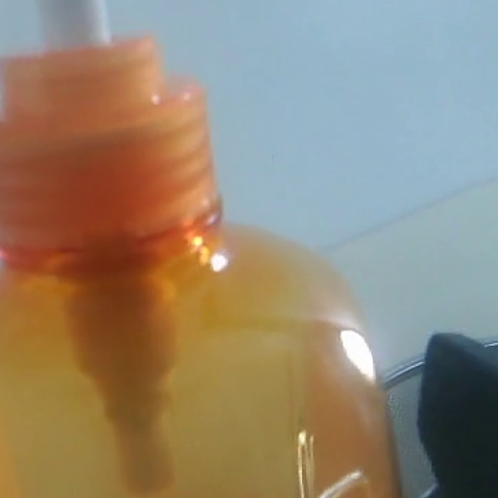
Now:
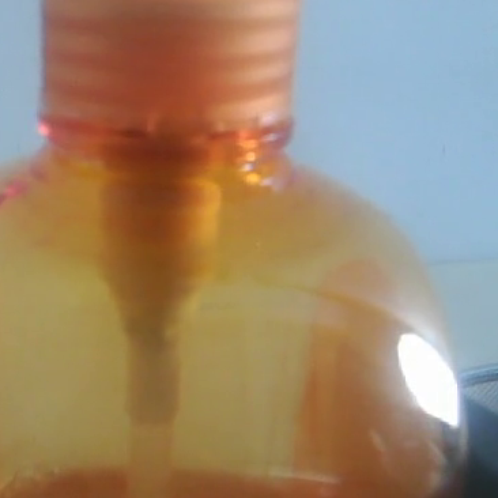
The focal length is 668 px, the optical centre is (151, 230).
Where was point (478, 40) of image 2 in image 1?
[276, 44]
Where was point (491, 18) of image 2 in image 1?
[282, 22]
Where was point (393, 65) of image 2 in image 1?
[208, 85]
